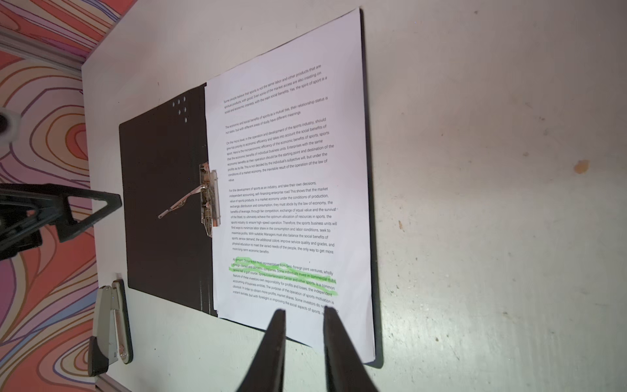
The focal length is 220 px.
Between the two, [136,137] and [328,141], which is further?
[136,137]

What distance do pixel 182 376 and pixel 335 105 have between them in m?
0.45

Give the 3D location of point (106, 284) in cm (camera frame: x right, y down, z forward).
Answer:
(-44.4, 18.8, 49.9)

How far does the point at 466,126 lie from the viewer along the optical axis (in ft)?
0.54

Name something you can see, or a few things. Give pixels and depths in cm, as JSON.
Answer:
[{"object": "metal spine clip", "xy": [208, 200], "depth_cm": 31.1}]

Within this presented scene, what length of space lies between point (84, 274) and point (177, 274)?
40.6 centimetres

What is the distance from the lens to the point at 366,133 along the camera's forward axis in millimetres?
200

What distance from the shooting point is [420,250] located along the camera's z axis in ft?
0.59

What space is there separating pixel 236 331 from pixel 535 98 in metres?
0.36

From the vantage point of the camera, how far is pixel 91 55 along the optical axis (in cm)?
51.0

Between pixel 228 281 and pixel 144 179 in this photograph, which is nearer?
pixel 228 281

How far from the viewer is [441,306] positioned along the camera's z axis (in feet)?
0.57

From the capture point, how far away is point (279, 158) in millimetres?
248

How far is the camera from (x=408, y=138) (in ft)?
0.60

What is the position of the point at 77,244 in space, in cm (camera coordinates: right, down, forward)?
(-55.8, 11.2, 54.6)

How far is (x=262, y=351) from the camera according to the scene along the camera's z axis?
0.07m

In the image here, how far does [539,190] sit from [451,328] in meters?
0.11

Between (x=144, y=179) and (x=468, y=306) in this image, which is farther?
(x=144, y=179)
